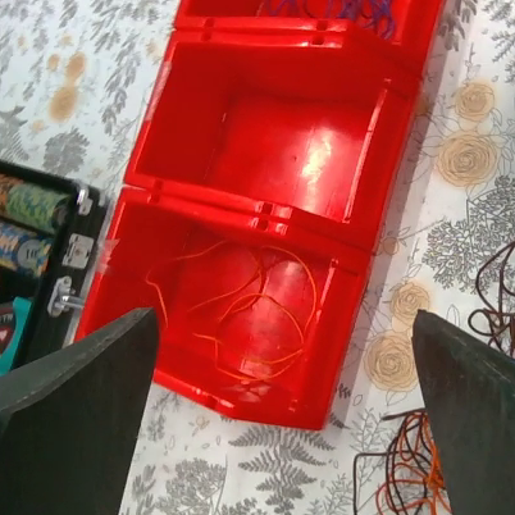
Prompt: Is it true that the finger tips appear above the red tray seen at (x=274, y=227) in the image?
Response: No.

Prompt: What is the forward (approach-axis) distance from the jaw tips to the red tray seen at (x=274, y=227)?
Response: I'd say 0.129 metres.

